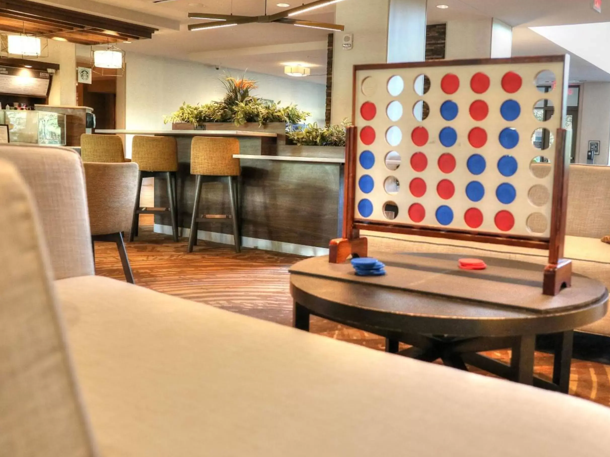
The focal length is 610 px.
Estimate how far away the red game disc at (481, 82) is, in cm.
163.6
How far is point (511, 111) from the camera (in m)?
1.599
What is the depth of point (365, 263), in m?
1.621
